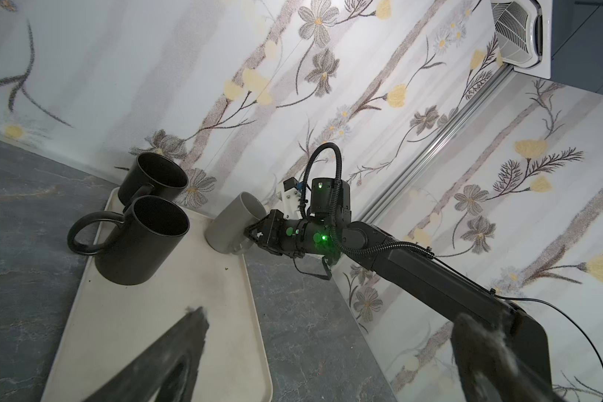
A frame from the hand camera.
Query: Does a rightward nudge carry the beige tray located at [119, 318] away from the centre or toward the centre of the image?
Result: Toward the centre
Query: If a vertical line through the gripper splits the frame and I delete the piece lacking the handle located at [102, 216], is it the right or left piece that gets deleted?
Result: Right
Query: Turned upside down, would this picture show the handle on the gripper's right?
Result: Yes
